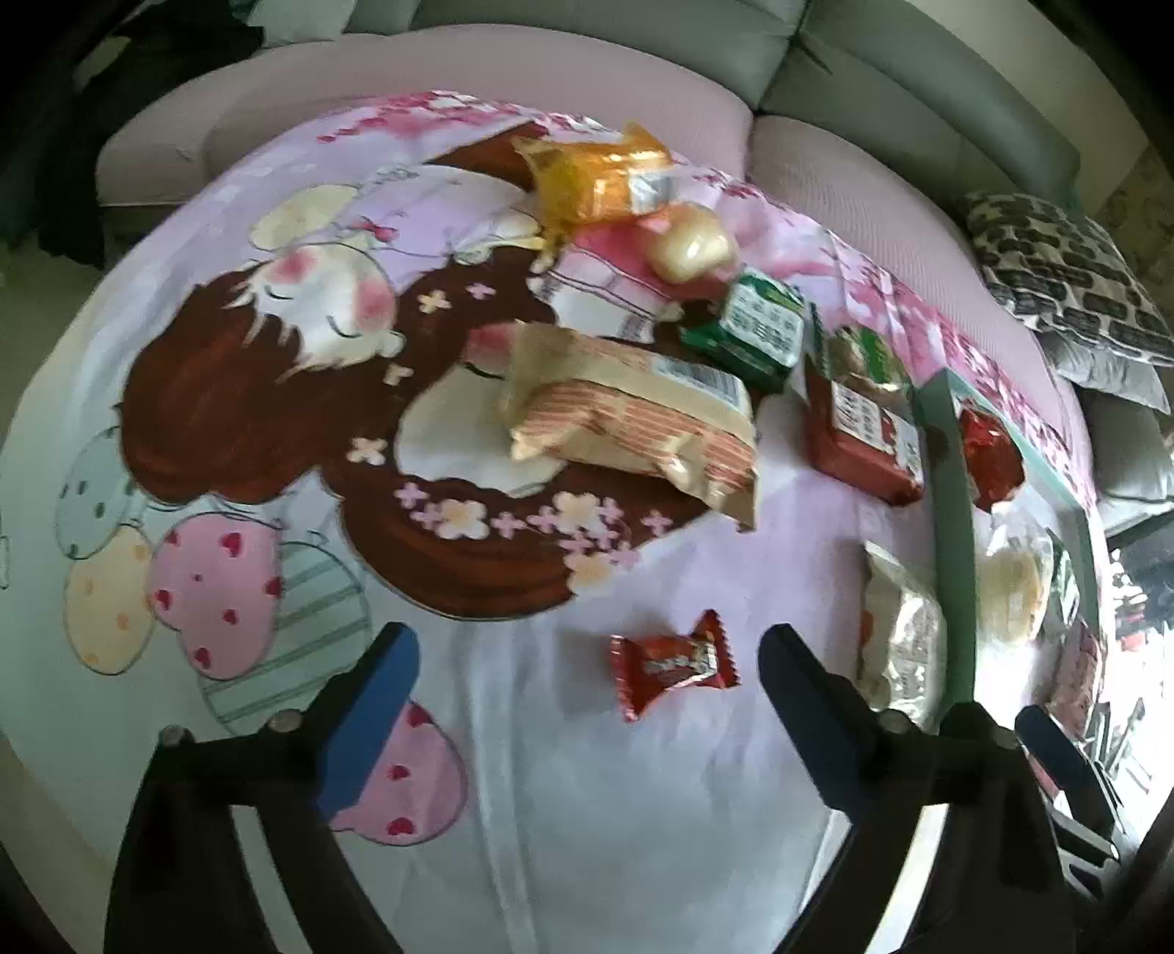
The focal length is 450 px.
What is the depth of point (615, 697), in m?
0.14
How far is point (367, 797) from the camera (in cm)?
10.7
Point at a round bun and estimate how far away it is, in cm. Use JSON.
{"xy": [690, 243], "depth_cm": 19.9}
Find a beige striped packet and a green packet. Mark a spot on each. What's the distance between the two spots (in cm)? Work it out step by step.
Beige striped packet: at (632, 419), depth ≈ 13.6 cm
Green packet: at (756, 331), depth ≈ 18.3 cm
Difference across the image ≈ 8.2 cm
Depth difference = 18.3 − 13.6 = 4.7 cm
Total distance = √(difference across the image² + depth difference²) = √(8.2² + 4.7²) = 9.5 cm
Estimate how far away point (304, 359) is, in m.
0.15
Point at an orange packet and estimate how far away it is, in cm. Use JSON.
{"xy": [595, 177], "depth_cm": 17.3}
